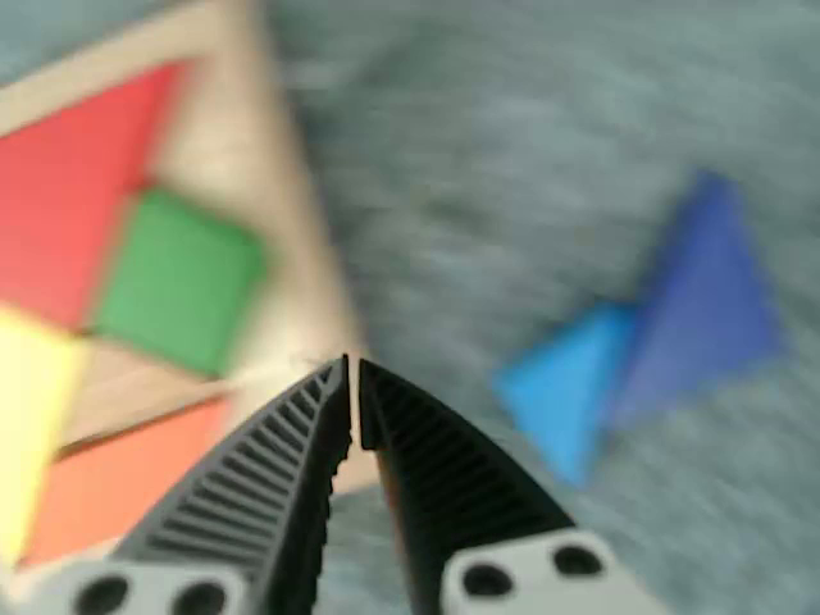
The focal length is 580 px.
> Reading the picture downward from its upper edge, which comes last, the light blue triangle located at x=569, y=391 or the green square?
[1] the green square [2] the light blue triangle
2
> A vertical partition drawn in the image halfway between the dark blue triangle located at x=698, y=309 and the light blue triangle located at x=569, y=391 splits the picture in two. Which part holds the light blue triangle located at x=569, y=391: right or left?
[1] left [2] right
1
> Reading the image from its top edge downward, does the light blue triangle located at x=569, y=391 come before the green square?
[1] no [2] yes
1
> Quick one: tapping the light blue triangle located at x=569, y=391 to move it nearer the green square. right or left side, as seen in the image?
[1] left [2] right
2
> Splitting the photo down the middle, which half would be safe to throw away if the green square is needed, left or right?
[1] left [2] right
2
